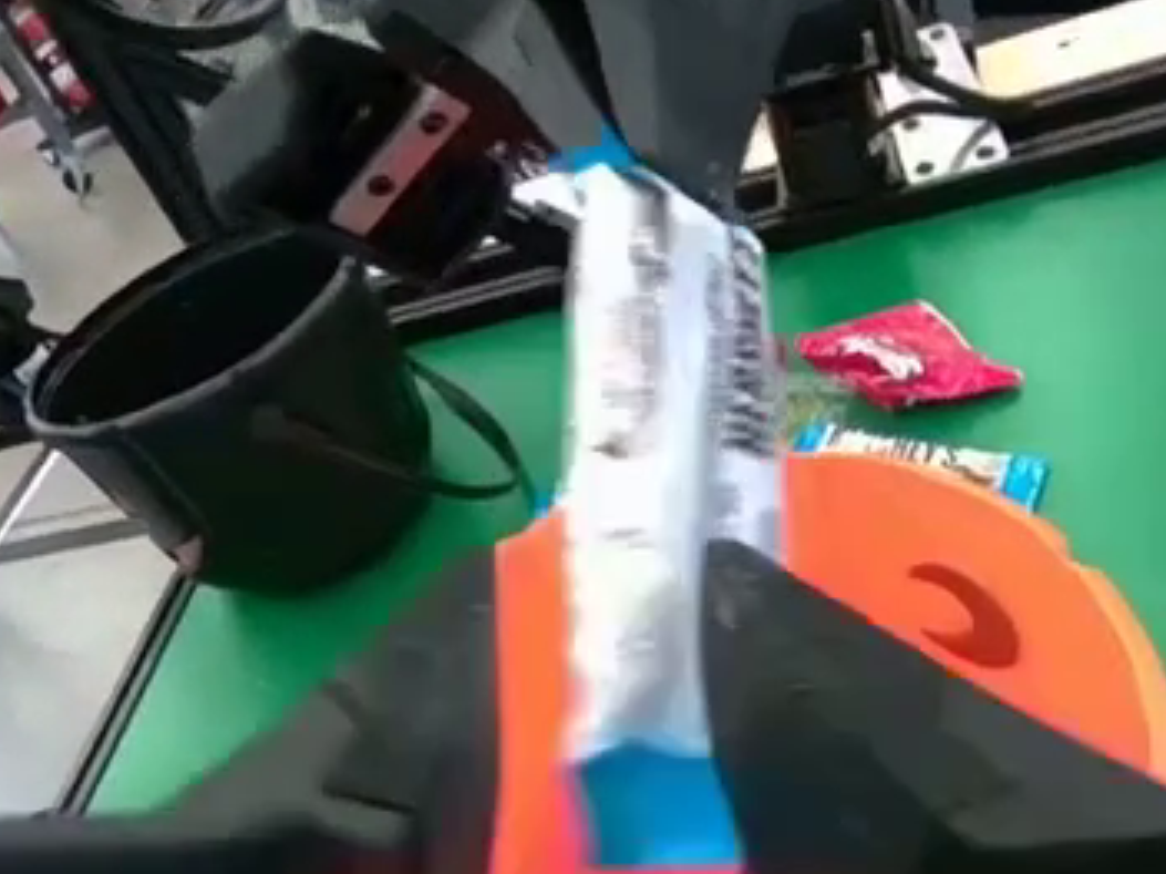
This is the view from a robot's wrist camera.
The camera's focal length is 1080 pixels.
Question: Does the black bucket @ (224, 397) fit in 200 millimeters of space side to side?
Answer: Yes

